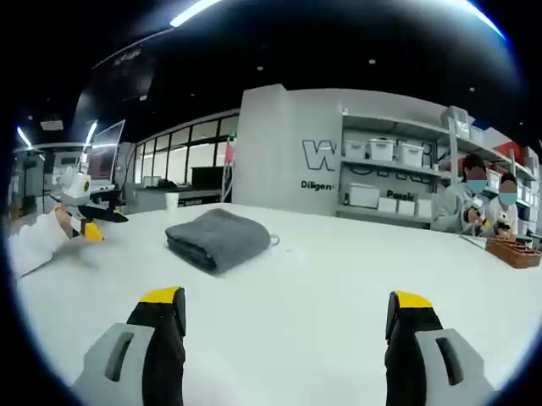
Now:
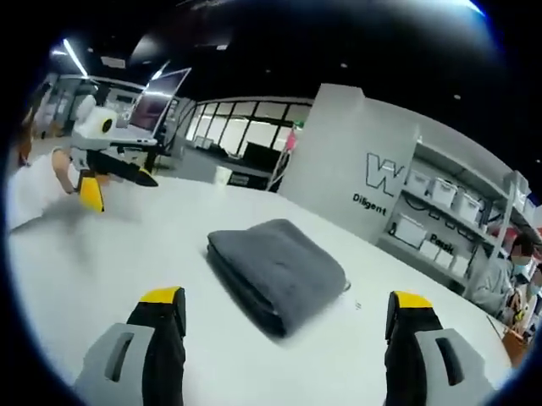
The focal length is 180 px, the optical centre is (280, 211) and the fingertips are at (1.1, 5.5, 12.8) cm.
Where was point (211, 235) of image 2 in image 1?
[167, 230]
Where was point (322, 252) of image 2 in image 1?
[245, 220]
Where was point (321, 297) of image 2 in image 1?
[250, 246]
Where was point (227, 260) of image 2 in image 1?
[178, 238]
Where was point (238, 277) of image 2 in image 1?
[185, 245]
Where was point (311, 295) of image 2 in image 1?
[239, 245]
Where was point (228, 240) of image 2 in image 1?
[177, 229]
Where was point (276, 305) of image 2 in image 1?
[208, 251]
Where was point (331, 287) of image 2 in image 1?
[258, 240]
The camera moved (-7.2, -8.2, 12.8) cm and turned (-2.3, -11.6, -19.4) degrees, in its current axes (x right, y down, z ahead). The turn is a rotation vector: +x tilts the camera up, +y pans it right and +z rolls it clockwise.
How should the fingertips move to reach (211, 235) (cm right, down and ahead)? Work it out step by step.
Same point in image 1: (167, 230)
Lens distortion: too large to triangulate
Depth ≈ 25.8 cm
Right of the camera ≈ -10.6 cm
Down from the camera ≈ 3.8 cm
From the fingertips = (right, down, depth) − fingertips = (-10.6, 3.8, 25.8) − (1.1, 5.5, 12.8) = (-11.7, -1.7, 13.0) cm
If I closed now, would that point be between the fingertips? no
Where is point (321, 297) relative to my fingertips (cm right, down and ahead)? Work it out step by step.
Same point in image 1: (250, 246)
Lens distortion: too large to triangulate
Depth ≈ 21.2 cm
Right of the camera ≈ 5.3 cm
Down from the camera ≈ 11.3 cm
From the fingertips = (right, down, depth) − fingertips = (5.3, 11.3, 21.2) − (1.1, 5.5, 12.8) = (4.2, 5.8, 8.4) cm
If I closed now, would that point be between the fingertips? no
